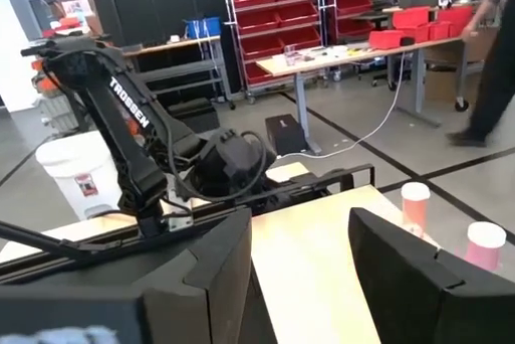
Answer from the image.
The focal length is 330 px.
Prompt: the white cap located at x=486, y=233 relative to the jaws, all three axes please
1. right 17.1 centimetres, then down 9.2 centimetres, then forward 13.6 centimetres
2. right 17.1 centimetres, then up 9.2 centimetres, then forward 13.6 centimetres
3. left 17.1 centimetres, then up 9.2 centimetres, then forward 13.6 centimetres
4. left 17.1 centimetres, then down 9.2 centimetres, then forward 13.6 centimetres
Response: 1.

